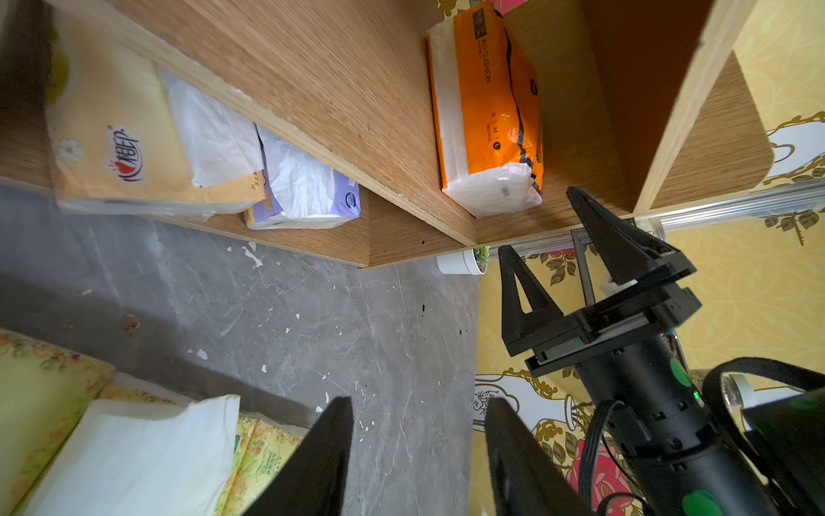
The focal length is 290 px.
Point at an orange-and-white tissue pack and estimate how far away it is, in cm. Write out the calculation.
Pixel: (482, 72)
Edges: (434, 114), (538, 103)
Size in pixels = √((538 - 434)² + (114 - 103)²) = 105 px
True size ≈ 9.0 cm
Distance = focal length × true size / size in pixels = 290 × 9.0 / 105 = 24.9 cm
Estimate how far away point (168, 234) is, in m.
0.22
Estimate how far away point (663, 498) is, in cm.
16.3
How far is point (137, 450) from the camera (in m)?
0.15
